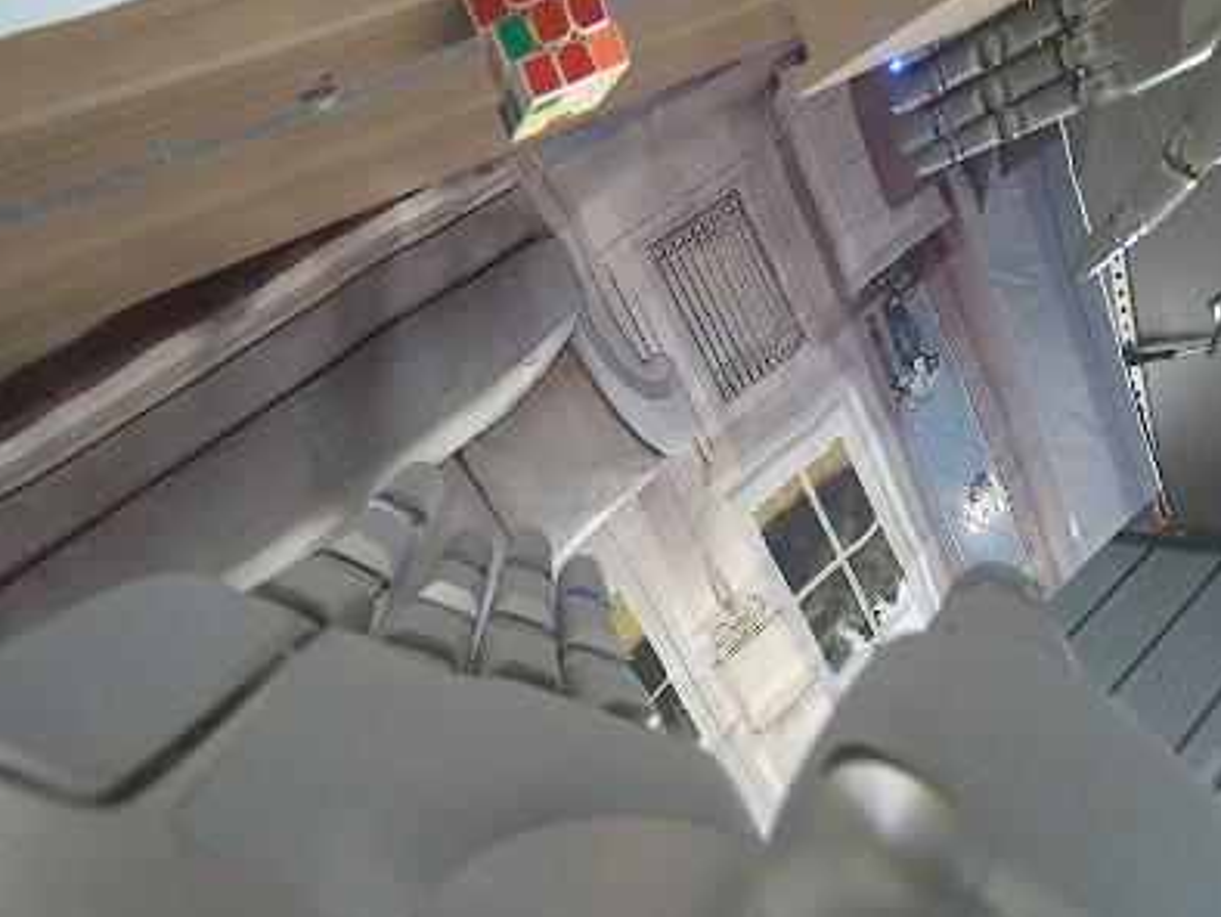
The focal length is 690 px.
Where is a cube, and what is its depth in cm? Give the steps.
Location: (534, 4)
Endpoints: (490, 60), (606, 8)
Size in pixels = sqrt((606 - 490)^2 + (60 - 8)^2) = 127 px
Actual size ≈ 6.2 cm
Depth = focal length * actual size / size in pixels = 690 * 6.2 / 127 = 33.7 cm
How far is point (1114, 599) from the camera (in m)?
2.105
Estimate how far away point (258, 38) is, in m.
0.297
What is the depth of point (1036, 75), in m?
0.375
